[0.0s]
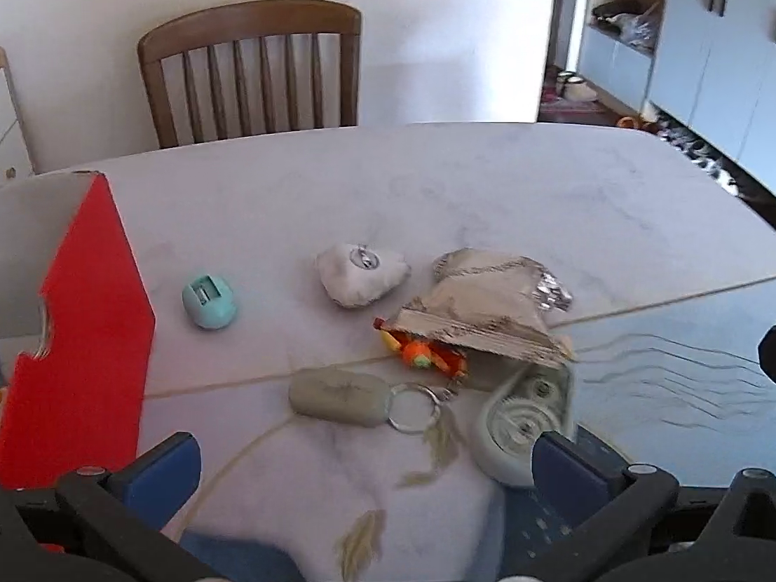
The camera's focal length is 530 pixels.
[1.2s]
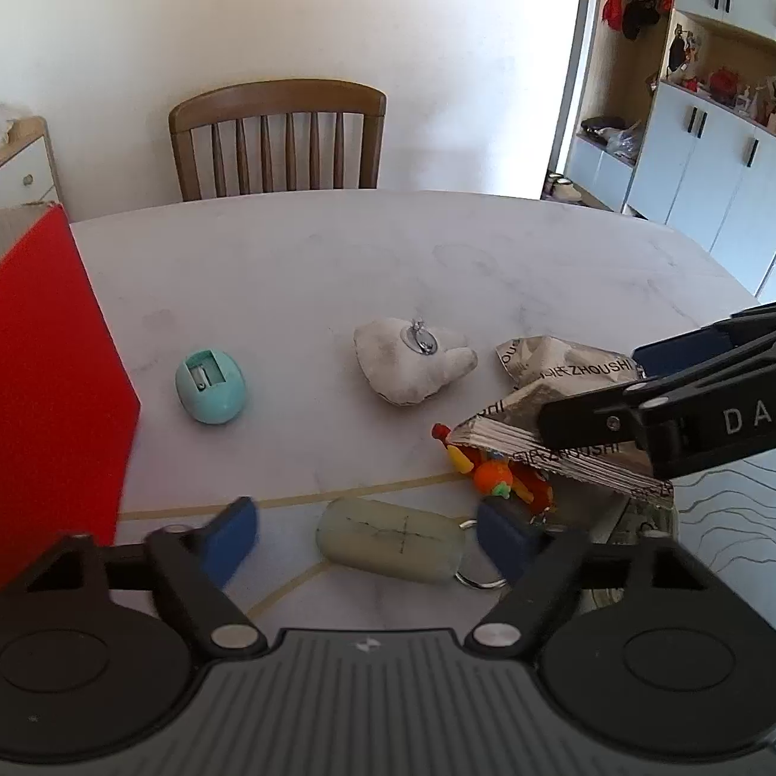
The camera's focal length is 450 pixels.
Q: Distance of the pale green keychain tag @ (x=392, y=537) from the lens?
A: Approximately 14.6 centimetres.
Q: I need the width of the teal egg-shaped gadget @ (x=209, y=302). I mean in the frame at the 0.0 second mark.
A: Best guess: 3.0 centimetres.
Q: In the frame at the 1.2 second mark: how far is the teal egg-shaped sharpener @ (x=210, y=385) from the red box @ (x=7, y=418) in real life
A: That's roughly 9.8 centimetres.
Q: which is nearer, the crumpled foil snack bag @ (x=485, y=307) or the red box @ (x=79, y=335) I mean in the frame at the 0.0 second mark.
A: The red box, I think.
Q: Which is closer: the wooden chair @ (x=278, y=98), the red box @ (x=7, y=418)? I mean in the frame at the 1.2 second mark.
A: The red box is closer.
